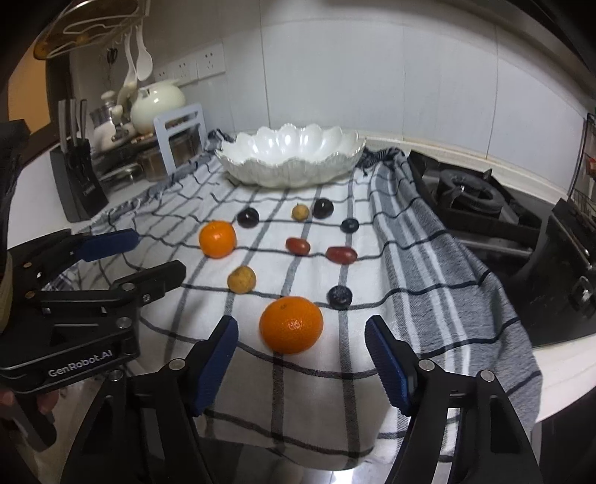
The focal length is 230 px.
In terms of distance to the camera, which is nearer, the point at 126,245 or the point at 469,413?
the point at 469,413

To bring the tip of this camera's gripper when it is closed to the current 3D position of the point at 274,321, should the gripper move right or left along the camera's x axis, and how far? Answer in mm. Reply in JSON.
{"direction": "left", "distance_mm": 20}

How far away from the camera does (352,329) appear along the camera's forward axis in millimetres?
181

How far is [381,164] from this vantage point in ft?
1.348

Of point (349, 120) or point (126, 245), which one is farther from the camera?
point (349, 120)

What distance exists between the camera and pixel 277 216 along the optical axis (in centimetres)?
31.5

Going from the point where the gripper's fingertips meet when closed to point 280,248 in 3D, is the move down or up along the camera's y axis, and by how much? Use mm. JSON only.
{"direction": "up", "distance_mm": 45}

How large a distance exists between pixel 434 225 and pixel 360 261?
9.7 cm

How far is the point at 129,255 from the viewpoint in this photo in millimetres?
272

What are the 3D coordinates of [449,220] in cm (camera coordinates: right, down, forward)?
(17.3, -4.2, 22.6)

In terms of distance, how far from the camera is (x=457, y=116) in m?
0.388

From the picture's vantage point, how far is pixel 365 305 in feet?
0.650

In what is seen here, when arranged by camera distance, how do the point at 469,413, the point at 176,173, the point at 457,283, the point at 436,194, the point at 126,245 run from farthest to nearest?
the point at 176,173
the point at 436,194
the point at 457,283
the point at 126,245
the point at 469,413

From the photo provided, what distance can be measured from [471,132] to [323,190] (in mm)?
449

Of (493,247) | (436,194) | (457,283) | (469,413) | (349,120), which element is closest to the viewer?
(469,413)

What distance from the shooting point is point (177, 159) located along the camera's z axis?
480mm

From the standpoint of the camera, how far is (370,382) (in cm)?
14.5

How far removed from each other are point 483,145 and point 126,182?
3.478ft

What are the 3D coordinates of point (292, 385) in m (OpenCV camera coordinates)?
(-0.007, 0.094, 0.148)

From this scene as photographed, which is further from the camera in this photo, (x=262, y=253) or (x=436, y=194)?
(x=436, y=194)

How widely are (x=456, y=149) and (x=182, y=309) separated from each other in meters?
0.662

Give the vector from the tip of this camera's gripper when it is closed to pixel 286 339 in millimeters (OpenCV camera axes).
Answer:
(-11, 21, 22)

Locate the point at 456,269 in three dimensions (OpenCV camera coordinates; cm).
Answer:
(15.8, 1.4, 19.6)

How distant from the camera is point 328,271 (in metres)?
0.231

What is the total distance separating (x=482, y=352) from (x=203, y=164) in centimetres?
61.3

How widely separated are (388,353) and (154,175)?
2.075 feet

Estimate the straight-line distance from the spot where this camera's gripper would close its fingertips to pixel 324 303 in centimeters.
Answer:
7.6
